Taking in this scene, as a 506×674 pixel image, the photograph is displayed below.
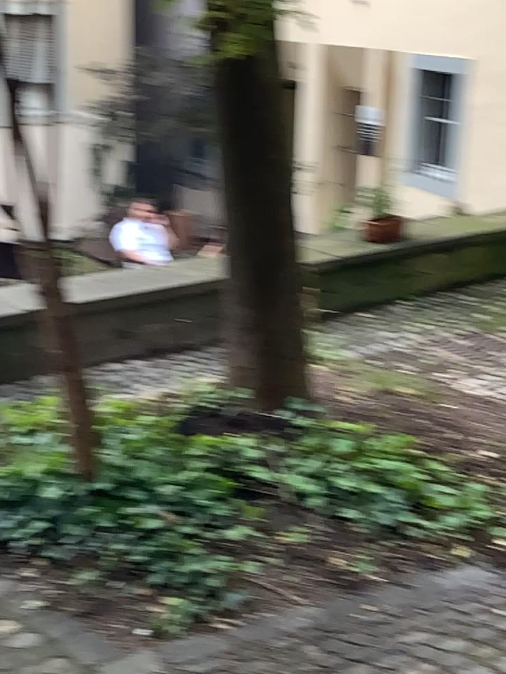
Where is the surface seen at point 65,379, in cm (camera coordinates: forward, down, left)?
(386, 15, 66)

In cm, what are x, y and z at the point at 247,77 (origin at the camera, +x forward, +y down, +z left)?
(394, -92, 2)

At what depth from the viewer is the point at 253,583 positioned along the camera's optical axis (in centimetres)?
347

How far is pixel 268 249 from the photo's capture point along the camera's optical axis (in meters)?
4.43

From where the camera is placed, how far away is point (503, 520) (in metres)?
3.99

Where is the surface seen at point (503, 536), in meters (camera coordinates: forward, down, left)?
(3.89, 0.68, -0.85)

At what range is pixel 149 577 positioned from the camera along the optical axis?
349 centimetres

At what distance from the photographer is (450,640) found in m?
3.17

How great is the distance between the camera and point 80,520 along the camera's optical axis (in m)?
3.72

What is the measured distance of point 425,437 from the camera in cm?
459

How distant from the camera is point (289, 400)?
4.73m

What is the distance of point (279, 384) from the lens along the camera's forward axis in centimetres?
470
